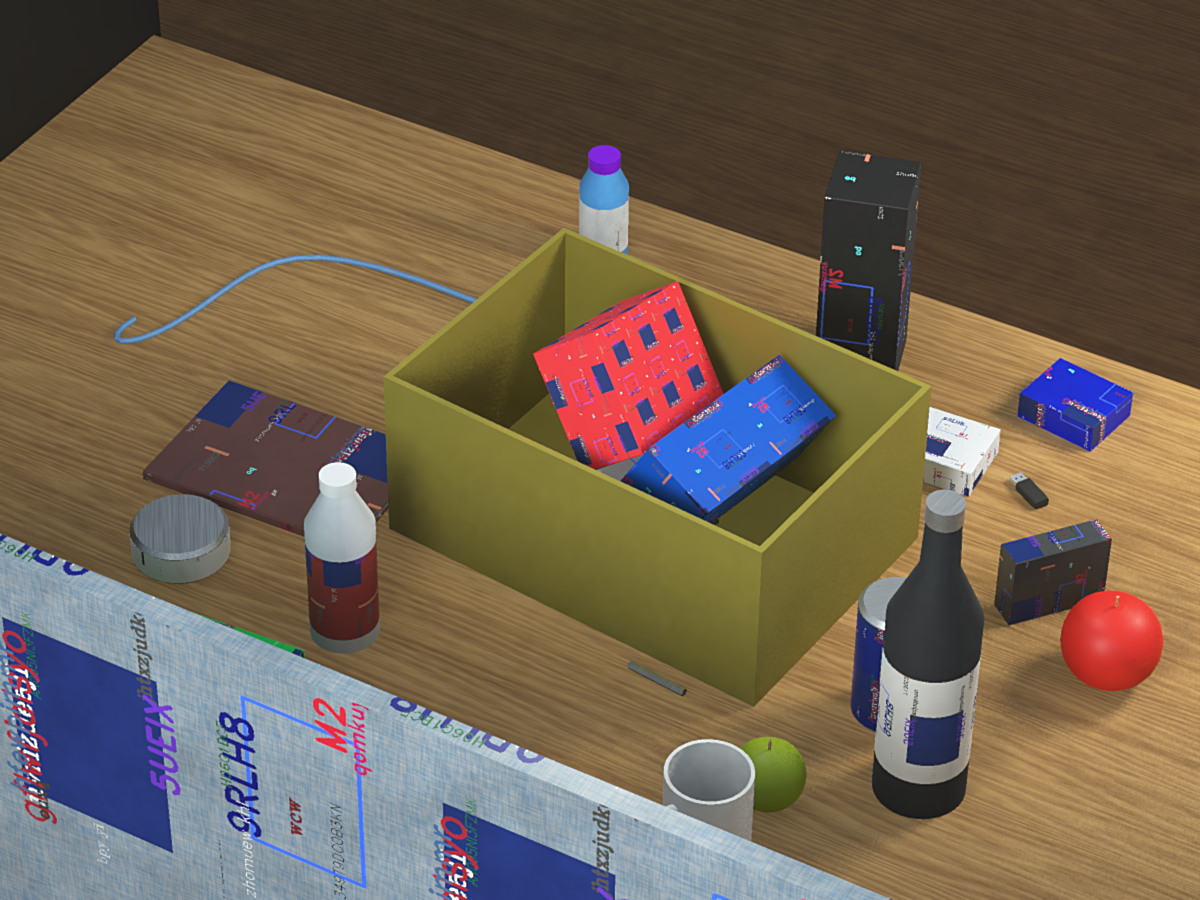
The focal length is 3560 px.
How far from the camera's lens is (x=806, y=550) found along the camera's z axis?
289.9 centimetres

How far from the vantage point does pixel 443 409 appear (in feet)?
9.731

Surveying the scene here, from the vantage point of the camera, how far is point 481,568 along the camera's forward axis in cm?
305.2

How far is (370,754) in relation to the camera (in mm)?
2515

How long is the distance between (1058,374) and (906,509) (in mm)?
264

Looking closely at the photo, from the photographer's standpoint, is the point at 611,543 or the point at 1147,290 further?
the point at 1147,290

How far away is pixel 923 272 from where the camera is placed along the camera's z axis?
188.27 inches

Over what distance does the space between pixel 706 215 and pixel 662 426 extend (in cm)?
192.7

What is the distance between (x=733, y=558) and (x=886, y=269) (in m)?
0.431

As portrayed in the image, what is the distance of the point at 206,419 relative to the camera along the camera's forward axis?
3197 mm

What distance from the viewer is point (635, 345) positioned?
297.5 centimetres

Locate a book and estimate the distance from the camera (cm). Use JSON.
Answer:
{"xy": [268, 457], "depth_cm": 315.7}

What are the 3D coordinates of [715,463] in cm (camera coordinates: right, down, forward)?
(9.5, 1.1, 294.1)

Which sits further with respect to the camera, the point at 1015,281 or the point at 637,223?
the point at 1015,281

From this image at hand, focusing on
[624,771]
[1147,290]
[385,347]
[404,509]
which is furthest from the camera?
[1147,290]

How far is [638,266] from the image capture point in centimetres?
311.5

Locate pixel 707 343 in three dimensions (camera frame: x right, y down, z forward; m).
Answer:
(0.094, -0.093, 3.115)

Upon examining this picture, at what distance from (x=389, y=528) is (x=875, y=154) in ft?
6.672
